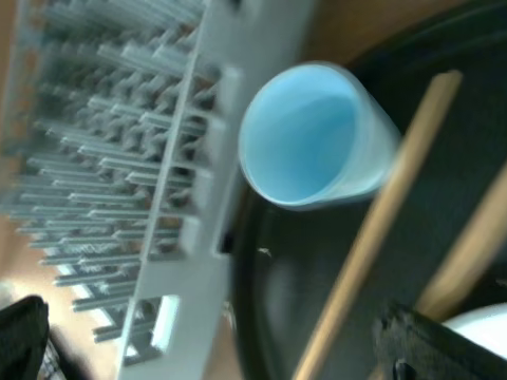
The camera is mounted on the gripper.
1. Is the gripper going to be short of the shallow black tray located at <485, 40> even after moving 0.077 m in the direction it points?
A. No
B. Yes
B
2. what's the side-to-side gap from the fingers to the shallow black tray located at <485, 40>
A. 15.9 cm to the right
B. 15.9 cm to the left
A
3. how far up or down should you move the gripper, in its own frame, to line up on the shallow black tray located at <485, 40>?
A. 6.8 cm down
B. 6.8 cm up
B
